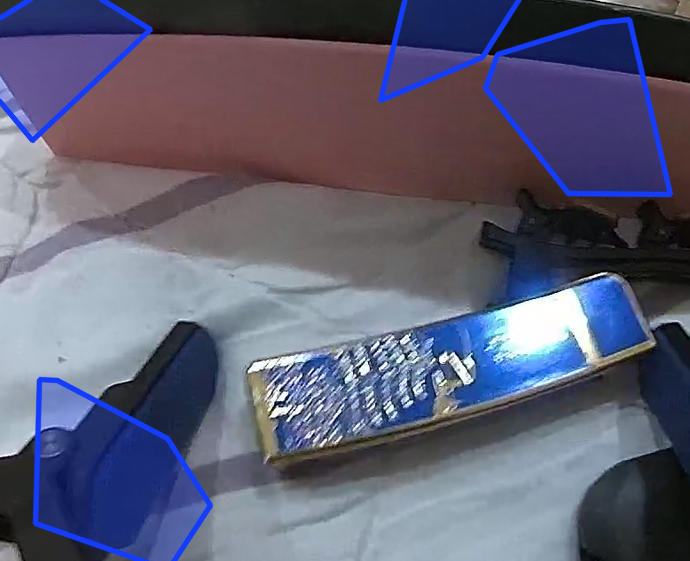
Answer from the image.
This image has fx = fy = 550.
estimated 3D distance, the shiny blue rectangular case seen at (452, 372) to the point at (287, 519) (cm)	4.3
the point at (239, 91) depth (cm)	10.7
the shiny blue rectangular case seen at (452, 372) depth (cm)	10.0
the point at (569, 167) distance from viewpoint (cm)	10.8
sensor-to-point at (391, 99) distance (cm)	10.1
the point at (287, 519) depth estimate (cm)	10.1
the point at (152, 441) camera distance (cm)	9.2
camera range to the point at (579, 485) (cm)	9.8
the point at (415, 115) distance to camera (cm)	10.4
